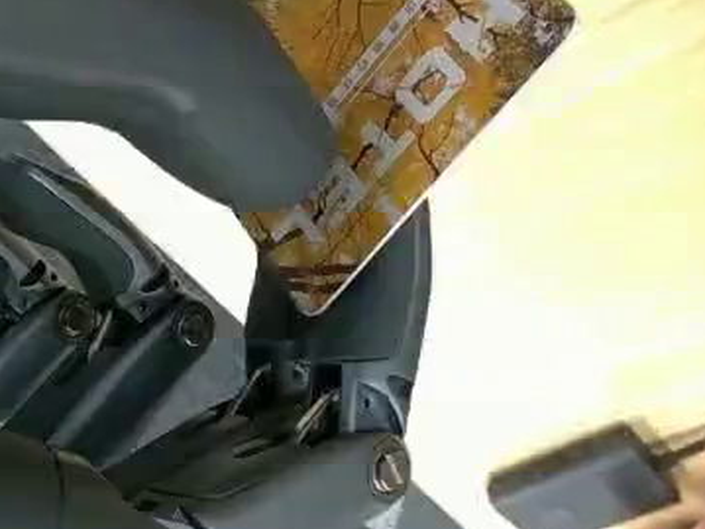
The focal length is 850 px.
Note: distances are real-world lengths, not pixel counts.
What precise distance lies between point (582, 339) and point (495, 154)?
0.323 feet

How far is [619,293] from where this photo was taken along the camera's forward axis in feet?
1.01

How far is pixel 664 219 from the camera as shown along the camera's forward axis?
0.28m

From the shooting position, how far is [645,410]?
35.6 cm

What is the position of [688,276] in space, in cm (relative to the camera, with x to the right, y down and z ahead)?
(11.8, 0.4, 30.2)

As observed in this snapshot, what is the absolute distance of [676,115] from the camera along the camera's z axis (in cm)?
25.4

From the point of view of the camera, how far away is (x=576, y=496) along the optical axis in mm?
374

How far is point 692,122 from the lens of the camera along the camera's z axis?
0.26 m

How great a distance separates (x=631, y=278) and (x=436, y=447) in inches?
4.83

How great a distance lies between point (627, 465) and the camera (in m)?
0.36

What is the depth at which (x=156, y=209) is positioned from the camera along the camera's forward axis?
0.28m

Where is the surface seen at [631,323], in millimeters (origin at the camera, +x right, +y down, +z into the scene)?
(103, 22, 318)

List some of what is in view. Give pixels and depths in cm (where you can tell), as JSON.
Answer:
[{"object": "yellow card", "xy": [378, 22]}, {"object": "black box", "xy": [582, 482], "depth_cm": 36.8}]

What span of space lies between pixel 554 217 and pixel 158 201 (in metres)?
0.13

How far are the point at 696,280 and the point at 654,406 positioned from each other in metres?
0.07
